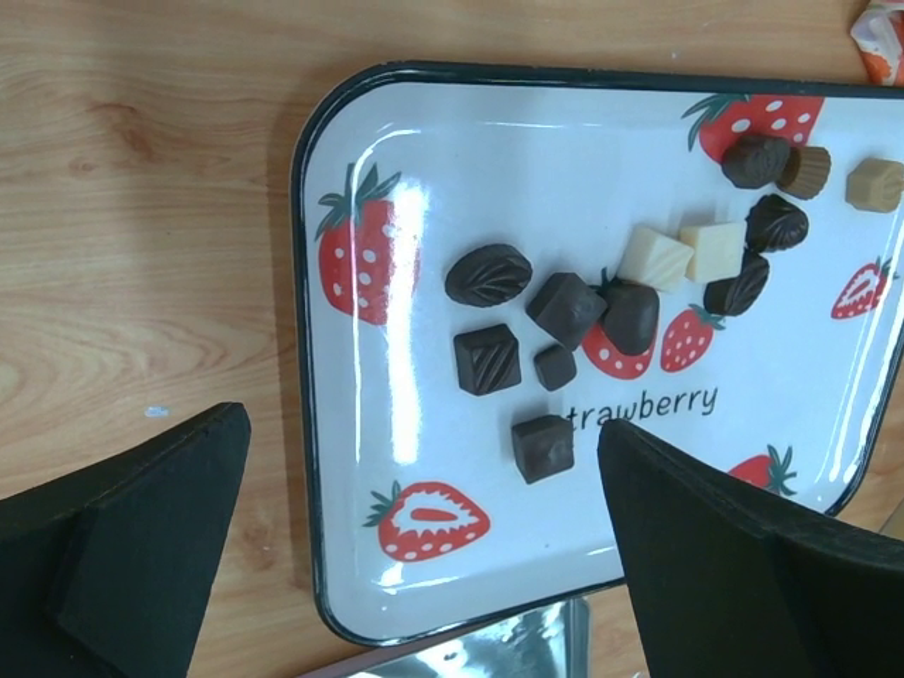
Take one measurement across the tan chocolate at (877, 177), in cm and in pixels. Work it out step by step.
Real span ≈ 2.5 cm
Opposite edges: (874, 210), (880, 159)
Span in the image = sqrt((880 - 874)^2 + (210 - 159)^2) = 51 px
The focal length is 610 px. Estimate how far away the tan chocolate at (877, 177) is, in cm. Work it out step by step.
Depth = focal length * real span / span in the image = 610 * 2.5 / 51 = 29.9 cm
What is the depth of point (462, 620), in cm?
31.4
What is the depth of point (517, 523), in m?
0.321
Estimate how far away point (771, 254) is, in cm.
31.6
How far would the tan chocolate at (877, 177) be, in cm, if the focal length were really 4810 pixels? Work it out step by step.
Depth = focal length * real span / span in the image = 4810 * 2.5 / 51 = 235.8 cm
